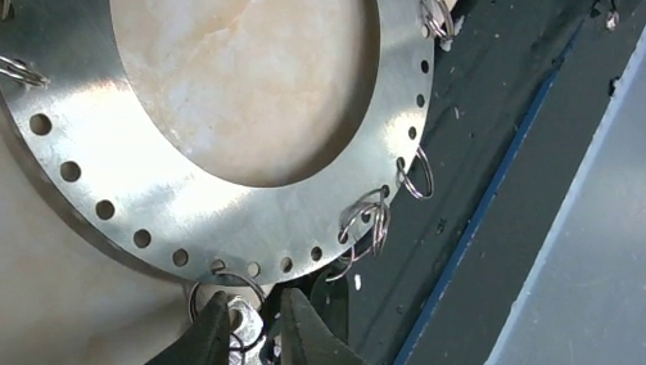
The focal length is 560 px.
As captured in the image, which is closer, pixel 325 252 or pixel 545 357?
pixel 325 252

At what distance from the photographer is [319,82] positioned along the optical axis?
171 mm

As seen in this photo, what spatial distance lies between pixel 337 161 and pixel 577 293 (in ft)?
0.670

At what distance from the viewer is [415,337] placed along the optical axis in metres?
0.211

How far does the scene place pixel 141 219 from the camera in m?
0.127

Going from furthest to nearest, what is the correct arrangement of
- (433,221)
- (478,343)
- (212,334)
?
1. (478,343)
2. (433,221)
3. (212,334)

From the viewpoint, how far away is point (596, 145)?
30.5cm

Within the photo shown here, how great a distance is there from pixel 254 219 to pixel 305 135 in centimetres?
3.4

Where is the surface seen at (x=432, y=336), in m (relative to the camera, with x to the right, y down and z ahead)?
(0.042, 0.060, 0.217)

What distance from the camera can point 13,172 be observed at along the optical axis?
111 mm

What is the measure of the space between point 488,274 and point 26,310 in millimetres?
187

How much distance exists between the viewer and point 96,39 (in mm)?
119

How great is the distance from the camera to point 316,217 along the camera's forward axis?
16.3 cm

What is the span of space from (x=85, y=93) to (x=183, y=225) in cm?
3.9

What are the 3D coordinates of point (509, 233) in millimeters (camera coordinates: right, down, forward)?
(80, 23, 252)

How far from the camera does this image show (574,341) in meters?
0.314

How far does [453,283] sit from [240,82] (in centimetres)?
12.4

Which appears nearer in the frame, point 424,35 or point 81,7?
point 81,7

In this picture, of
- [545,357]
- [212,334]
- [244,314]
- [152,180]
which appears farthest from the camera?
[545,357]

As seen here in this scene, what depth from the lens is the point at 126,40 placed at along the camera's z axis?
12.8 centimetres

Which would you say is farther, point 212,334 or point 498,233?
point 498,233

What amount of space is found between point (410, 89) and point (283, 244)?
7.0cm

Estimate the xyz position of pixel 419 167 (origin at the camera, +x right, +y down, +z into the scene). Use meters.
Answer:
(0.034, -0.005, 0.207)
